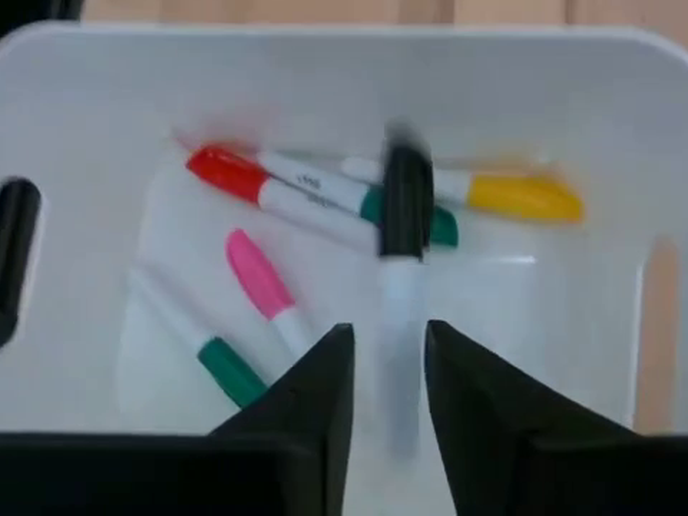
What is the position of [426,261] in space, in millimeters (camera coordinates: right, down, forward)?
(32, 1, 185)

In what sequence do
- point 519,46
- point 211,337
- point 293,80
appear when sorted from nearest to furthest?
1. point 519,46
2. point 293,80
3. point 211,337

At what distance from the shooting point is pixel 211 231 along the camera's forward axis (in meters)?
0.20

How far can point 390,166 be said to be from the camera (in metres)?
0.17

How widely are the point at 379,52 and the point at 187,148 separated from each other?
112 millimetres

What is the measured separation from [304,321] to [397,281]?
0.05 m

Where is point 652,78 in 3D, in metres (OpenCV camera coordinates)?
(0.075, -0.044, 0.113)

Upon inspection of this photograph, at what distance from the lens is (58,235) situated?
0.17 metres

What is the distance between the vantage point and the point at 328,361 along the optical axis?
0.08m

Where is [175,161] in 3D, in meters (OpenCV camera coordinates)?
(-0.076, -0.043, 0.208)

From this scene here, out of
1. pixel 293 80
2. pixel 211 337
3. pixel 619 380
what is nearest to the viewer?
pixel 293 80

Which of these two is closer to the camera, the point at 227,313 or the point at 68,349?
the point at 68,349

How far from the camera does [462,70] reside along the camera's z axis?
0.419 ft

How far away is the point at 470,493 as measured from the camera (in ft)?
0.25

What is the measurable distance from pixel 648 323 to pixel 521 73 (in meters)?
0.11

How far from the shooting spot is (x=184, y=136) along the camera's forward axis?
195 millimetres

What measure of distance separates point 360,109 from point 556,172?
0.08 metres

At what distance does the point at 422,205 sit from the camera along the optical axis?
0.556 feet

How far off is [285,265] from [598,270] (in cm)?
12.0

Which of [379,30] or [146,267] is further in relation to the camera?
[146,267]

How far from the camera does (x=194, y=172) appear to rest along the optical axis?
20.1 cm
